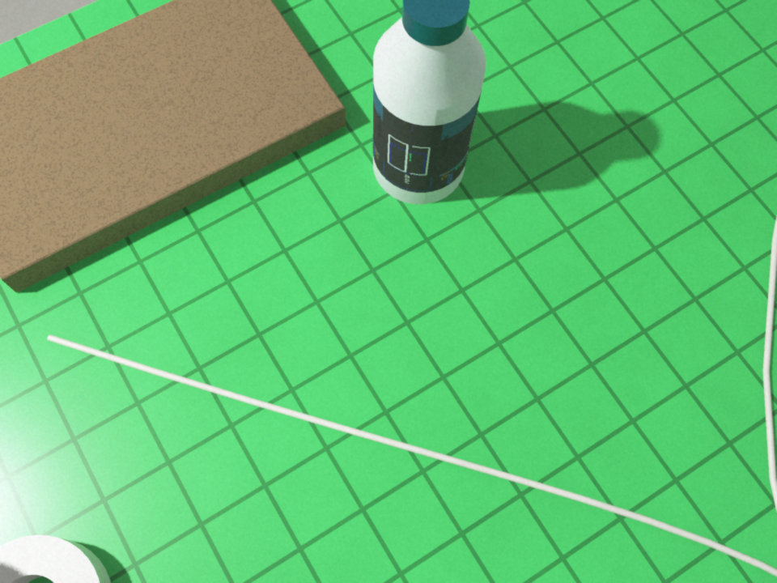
Q1. how much farther is the point at (382, 26) compared to the point at (511, 477)
Use a full sentence.
A1. The depth offset of the point at (382, 26) relative to the point at (511, 477) is 10.5 cm.

Q2. how much farther is the point at (40, 279) compared to the bottle at (426, 100)
Use a full sentence.
A2. The depth offset of the point at (40, 279) relative to the bottle at (426, 100) is 7.4 cm.

Q3. What's the z-distance of the point at (558, 403) from the camera? Tell me briefly.
A3. The depth of the point at (558, 403) is 45.1 cm.

